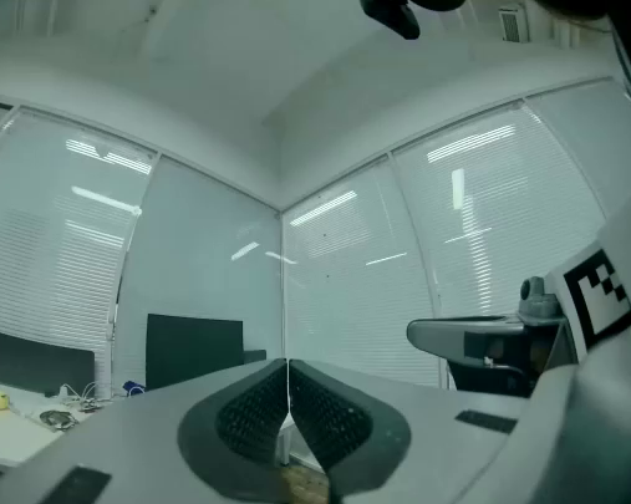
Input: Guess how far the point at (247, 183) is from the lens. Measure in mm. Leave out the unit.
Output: 1716
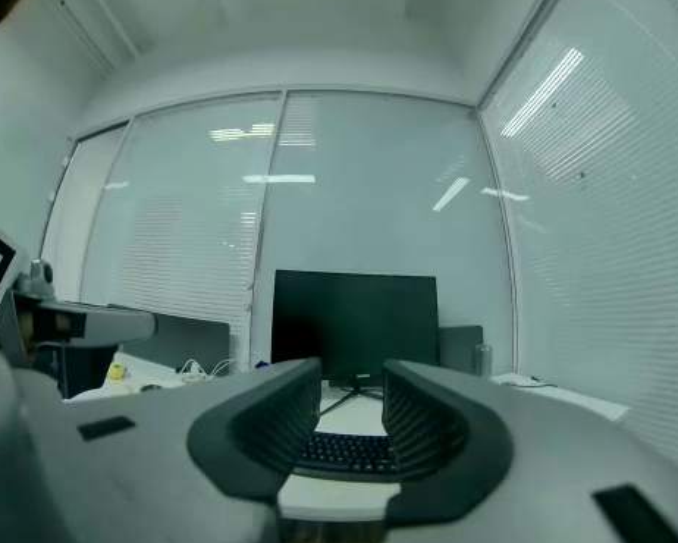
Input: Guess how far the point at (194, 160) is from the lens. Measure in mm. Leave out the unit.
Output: 1079
